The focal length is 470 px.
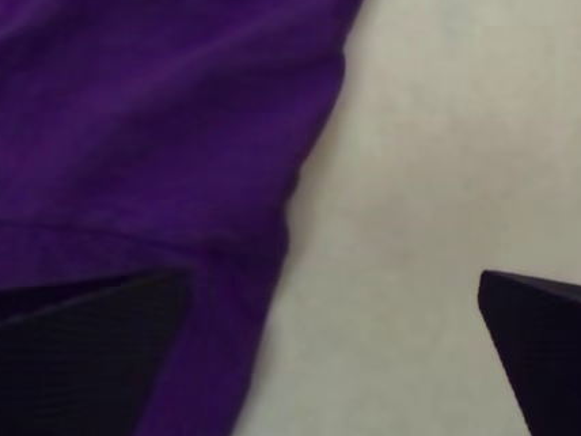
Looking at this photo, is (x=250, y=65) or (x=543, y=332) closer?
(x=543, y=332)

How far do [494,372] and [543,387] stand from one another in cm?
12.1

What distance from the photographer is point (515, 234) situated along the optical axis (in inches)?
6.92

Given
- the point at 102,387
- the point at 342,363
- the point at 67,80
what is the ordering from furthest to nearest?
the point at 342,363, the point at 67,80, the point at 102,387

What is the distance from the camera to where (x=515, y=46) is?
0.543 feet

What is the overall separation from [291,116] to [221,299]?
2.88 inches

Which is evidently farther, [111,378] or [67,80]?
[67,80]

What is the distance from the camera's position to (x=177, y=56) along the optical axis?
0.505 feet

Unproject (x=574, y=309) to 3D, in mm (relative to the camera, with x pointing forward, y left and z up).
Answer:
(65, -46, -16)

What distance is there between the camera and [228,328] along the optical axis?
0.579 ft

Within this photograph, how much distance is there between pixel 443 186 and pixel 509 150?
0.033 m

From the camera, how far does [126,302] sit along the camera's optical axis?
0.081 meters

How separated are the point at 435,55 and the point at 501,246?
0.269 feet

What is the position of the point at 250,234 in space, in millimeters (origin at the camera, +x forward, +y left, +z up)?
(171, 15, -6)

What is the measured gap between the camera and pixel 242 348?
0.583 ft

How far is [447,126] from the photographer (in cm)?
17.0

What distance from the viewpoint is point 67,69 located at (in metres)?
0.155

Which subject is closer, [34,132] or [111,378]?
[111,378]

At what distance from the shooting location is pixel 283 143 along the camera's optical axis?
0.167 meters

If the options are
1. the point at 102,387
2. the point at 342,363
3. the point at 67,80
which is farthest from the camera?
the point at 342,363

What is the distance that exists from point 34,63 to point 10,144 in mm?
33

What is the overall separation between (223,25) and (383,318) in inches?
4.96

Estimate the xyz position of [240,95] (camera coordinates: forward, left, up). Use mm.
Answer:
(162, 18, 43)
